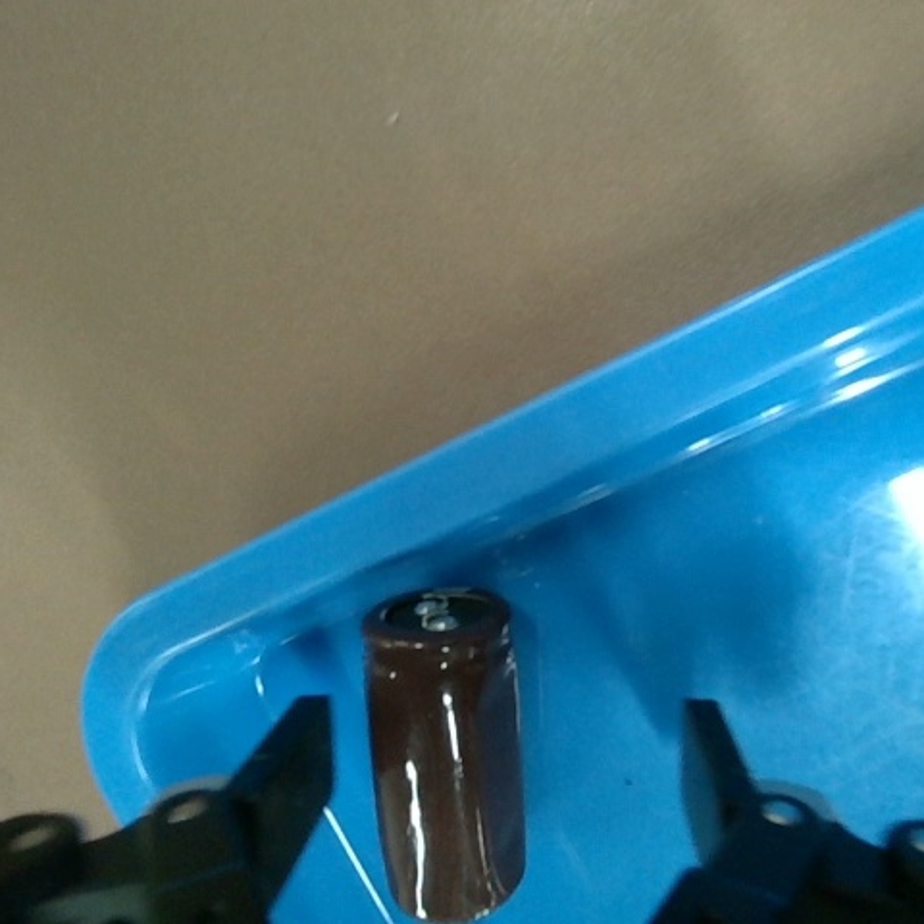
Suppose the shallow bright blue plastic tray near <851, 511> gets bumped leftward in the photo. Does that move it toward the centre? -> yes
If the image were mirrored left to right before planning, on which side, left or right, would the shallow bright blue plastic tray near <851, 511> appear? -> left
